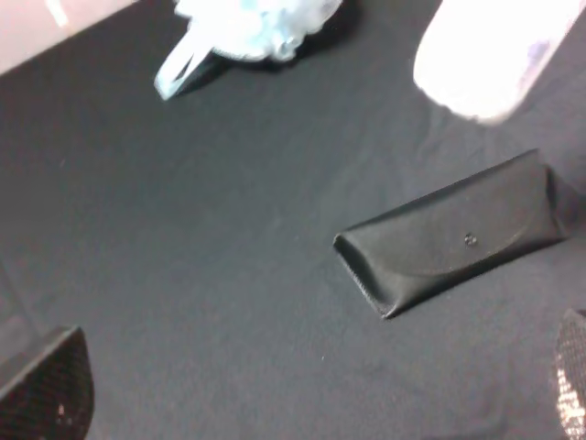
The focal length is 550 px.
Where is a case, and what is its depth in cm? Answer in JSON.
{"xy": [452, 244], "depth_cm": 41.7}
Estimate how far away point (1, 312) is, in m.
0.442
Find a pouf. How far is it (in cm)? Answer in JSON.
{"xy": [252, 23], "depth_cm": 48.4}
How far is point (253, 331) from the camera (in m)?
0.425
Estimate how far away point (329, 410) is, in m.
0.398
